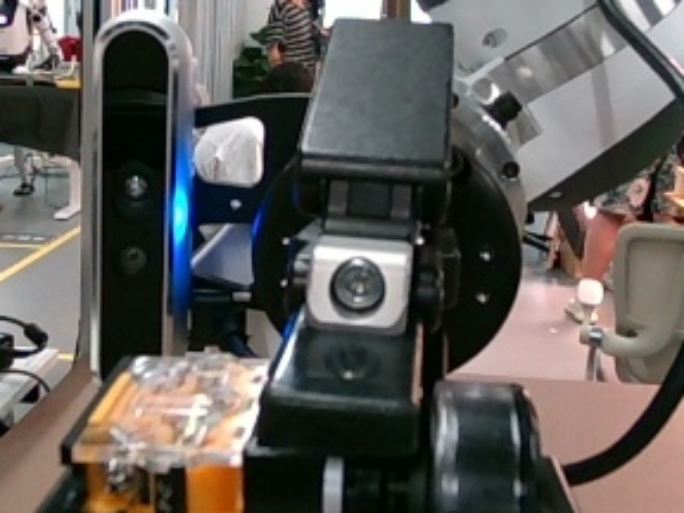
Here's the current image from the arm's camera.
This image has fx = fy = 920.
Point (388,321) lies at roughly 15.3 centimeters from the camera.
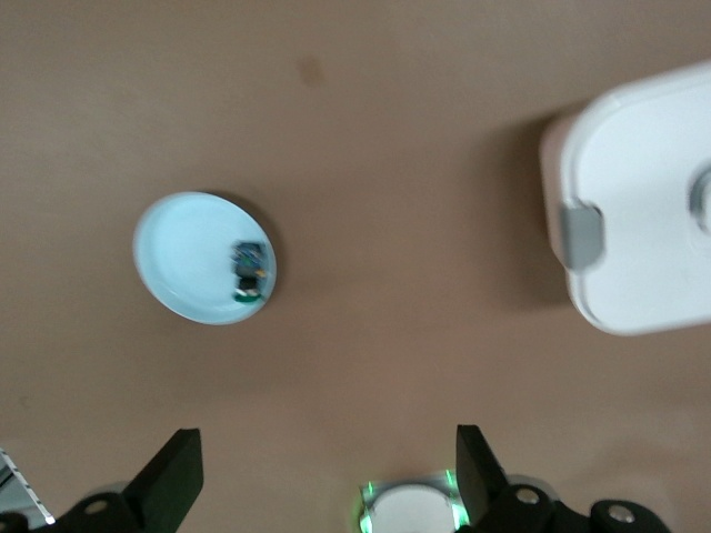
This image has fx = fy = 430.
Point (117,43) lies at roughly 49.6 centimeters from the camera.
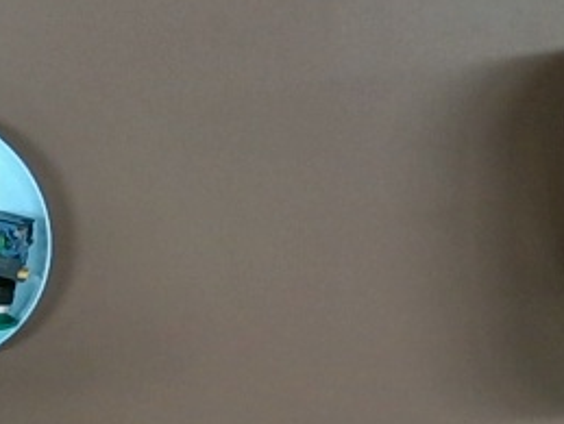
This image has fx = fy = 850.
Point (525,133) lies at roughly 59.1 centimeters from the camera.
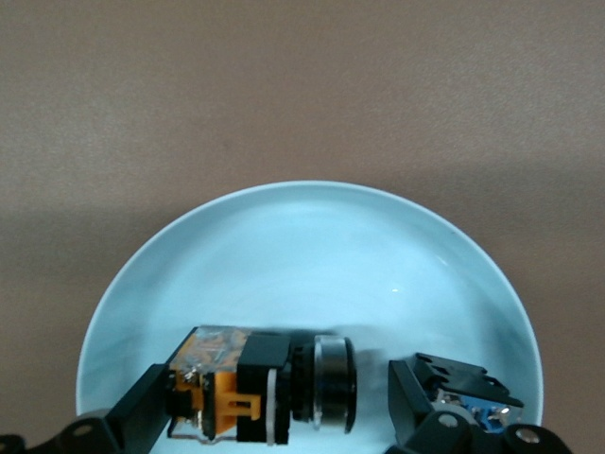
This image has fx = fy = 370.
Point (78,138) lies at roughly 14.9 centimeters from the camera.
